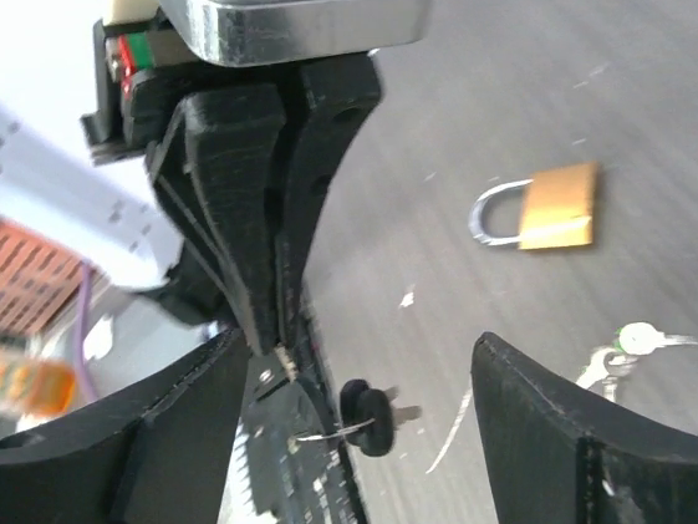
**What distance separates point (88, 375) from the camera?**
Around 78.2 centimetres.

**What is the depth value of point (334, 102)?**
Around 13.4 centimetres.

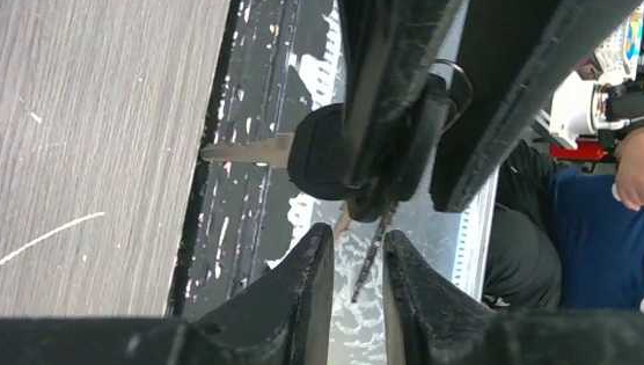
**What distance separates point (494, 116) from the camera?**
Around 10.1 centimetres.

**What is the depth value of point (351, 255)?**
Around 55.1 centimetres.

